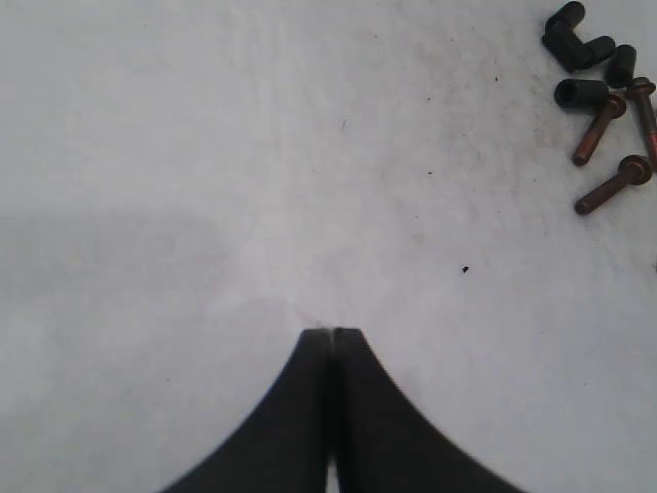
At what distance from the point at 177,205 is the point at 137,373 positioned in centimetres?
6.1

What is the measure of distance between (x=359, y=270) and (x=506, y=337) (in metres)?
0.078

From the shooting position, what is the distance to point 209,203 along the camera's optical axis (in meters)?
0.195

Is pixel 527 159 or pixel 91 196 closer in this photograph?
pixel 91 196

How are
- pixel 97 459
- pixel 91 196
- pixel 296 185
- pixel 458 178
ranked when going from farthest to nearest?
pixel 458 178, pixel 296 185, pixel 91 196, pixel 97 459

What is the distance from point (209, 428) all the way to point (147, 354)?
0.031 m

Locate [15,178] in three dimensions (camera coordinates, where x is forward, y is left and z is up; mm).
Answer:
(168, 103, 15)

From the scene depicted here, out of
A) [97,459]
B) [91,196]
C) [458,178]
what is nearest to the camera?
[97,459]

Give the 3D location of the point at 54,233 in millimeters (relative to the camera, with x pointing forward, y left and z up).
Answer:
(166, 89, -3)

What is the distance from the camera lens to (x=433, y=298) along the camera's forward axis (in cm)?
22.3

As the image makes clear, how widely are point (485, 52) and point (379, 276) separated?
0.187m

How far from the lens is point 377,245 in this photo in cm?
22.2

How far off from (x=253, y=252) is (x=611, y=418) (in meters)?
0.187

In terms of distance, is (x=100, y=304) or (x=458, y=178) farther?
(x=458, y=178)

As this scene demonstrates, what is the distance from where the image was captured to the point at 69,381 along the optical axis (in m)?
0.150

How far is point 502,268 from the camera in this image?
0.250 meters

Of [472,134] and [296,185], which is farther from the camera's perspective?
[472,134]

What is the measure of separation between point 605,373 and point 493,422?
80mm

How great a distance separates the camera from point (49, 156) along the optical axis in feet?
0.574

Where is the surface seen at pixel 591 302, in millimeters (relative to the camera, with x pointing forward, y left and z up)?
(269, -138, -41)

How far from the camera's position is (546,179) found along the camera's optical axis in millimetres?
297

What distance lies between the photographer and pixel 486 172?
276 mm

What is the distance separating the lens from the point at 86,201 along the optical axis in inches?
6.86
